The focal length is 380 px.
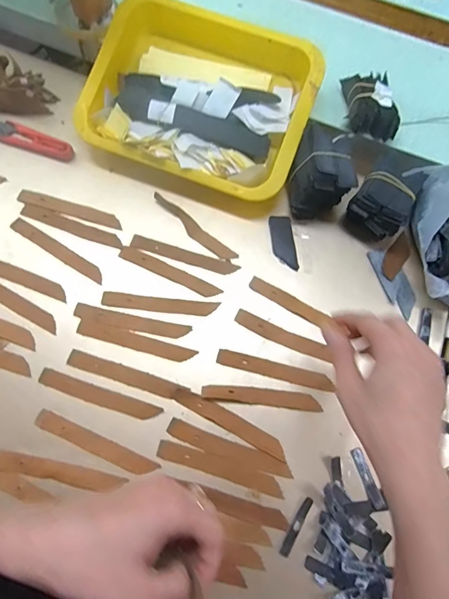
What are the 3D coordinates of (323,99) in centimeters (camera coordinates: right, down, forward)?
(12.5, -25.3, 48.6)

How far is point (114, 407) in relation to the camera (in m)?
0.380

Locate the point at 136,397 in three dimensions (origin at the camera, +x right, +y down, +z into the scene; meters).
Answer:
(-0.088, 0.098, 0.383)

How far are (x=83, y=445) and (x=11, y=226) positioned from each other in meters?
0.256

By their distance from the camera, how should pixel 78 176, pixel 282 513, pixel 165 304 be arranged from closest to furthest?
1. pixel 282 513
2. pixel 165 304
3. pixel 78 176

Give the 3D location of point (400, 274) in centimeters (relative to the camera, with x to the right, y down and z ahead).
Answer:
(20.2, -2.9, 44.1)

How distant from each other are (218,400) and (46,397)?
0.555ft

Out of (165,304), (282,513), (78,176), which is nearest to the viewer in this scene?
(282,513)

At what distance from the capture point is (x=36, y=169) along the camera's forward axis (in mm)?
458

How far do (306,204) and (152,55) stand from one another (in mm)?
273

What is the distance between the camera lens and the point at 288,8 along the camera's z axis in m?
0.522

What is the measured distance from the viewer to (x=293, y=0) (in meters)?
0.521

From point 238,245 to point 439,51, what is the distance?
391mm

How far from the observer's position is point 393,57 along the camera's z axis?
512 millimetres

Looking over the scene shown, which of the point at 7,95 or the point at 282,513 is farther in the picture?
the point at 7,95

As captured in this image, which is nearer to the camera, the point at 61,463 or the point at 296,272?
the point at 61,463

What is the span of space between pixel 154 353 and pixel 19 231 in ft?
0.687

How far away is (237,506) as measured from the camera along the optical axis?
1.164 ft

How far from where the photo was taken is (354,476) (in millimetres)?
368

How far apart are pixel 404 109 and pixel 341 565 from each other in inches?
19.95

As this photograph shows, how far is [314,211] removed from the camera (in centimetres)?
44.0

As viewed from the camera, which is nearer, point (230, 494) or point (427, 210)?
point (230, 494)

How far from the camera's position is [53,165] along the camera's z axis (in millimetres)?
463
